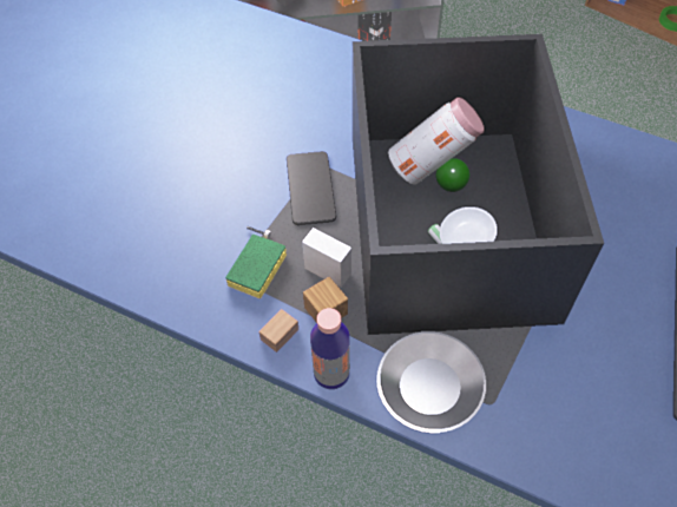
I need to know if the plate located at (432, 381) is closer than 700 millimeters to the camera. Answer yes or no. no
How far off is the plate located at (432, 381) from the spot at pixel (215, 406)? 905 millimeters
Give me the depth of the ball located at (453, 175). 1236 millimeters
Measure how far the sponge located at (256, 265) and the ball located at (453, 175) are from each other. 356 millimeters
distance camera the spot at pixel (415, 317) 1096 millimeters
What's the z-distance of the bottle located at (330, 350) from the camera? 988 millimeters
Estimate the distance from the camera to the spot at pixel (336, 388). 1086 millimeters
So how far is the bottle located at (330, 350) from the spot at pixel (392, 140)? 499 millimeters
